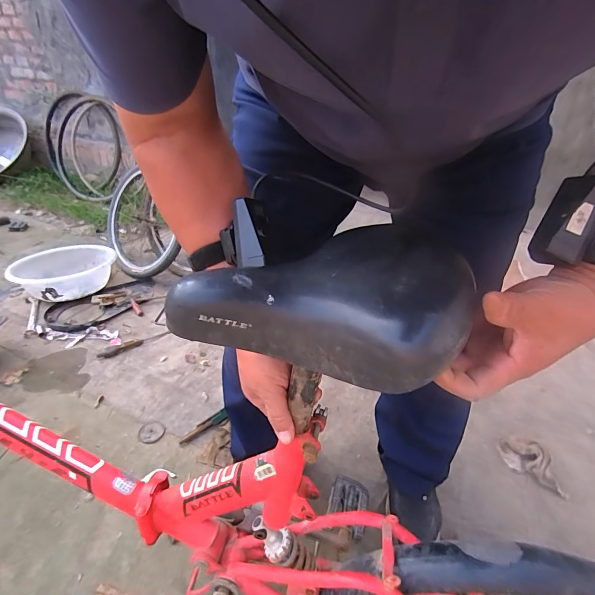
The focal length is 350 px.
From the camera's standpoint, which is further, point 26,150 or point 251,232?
point 26,150

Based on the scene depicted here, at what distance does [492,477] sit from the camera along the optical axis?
0.767m

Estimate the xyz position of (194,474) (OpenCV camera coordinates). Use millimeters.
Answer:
(-218, 375, 741)

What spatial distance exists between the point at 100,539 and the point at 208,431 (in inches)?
10.73

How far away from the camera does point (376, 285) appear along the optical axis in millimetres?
249

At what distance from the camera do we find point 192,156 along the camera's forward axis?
1.040 ft

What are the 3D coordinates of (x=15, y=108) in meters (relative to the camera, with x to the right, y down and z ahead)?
(-1.701, -1.142, 2.123)

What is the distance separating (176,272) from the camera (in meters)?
1.469

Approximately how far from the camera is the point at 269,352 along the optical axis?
11.07 inches

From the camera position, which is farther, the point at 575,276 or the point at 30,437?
the point at 30,437

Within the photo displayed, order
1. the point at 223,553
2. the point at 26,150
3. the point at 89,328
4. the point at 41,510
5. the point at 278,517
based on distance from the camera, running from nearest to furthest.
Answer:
the point at 278,517 < the point at 223,553 < the point at 41,510 < the point at 89,328 < the point at 26,150

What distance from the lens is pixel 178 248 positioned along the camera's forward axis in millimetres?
1346

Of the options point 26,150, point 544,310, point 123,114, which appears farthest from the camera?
point 26,150

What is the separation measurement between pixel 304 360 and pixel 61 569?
653 mm

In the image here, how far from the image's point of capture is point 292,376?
34.0 centimetres

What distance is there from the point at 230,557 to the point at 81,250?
125.7 cm

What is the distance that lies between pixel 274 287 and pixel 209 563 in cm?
46.5

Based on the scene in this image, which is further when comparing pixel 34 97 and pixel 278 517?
pixel 34 97

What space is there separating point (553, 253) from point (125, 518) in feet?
2.638

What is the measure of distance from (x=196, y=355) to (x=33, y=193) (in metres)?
1.635

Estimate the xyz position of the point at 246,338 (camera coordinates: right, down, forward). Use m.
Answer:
(-0.040, 0.032, 0.275)

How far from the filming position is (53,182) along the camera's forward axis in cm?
205.6

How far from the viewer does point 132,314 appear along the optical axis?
49.04 inches
